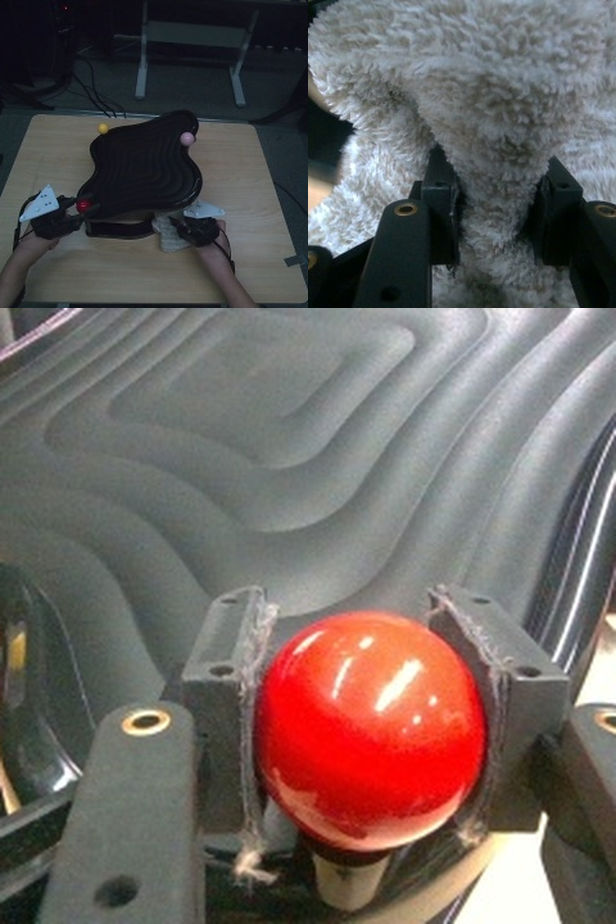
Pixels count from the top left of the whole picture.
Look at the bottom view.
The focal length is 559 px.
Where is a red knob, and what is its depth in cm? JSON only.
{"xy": [370, 724], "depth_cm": 7.4}
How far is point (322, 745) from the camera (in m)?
0.07
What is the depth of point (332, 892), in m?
0.09
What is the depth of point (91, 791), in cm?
6.1
